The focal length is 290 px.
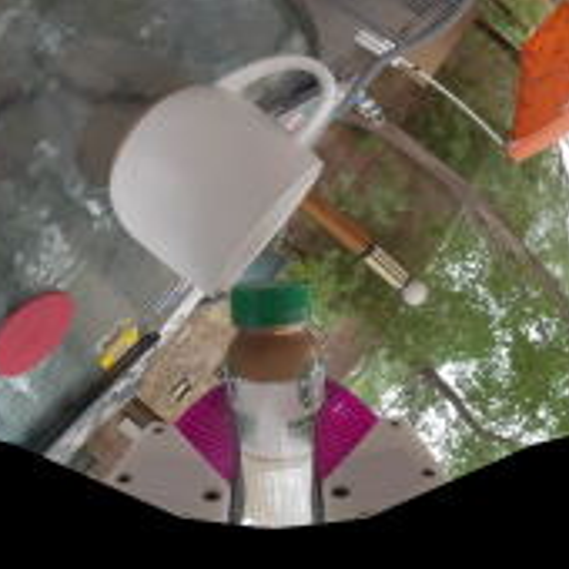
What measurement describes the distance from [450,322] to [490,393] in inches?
50.88

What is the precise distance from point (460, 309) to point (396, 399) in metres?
1.318

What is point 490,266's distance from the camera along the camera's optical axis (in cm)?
278.3

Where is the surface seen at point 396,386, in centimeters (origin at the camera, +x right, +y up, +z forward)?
(134.4, -124.0, 319.1)

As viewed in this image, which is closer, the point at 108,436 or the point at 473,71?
the point at 473,71

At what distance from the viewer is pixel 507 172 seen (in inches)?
104.42

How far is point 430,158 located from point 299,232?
1772 millimetres

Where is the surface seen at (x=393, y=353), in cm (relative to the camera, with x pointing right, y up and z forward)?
(121.4, -77.9, 306.3)

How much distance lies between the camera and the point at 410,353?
3020 mm

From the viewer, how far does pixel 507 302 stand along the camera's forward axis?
2.748 metres

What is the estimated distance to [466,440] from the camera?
313.1 cm

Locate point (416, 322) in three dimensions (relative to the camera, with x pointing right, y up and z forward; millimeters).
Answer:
(1444, -438, 2963)

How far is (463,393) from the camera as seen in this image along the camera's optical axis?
299.0cm

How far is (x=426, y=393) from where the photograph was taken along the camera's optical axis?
311.6 cm

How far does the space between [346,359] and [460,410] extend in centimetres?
173.7

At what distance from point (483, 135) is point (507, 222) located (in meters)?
1.137

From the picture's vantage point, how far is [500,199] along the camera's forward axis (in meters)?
2.717

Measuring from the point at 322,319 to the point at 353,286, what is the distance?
1.690ft

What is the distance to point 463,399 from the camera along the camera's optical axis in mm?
2997

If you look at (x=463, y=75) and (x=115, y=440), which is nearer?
(x=463, y=75)
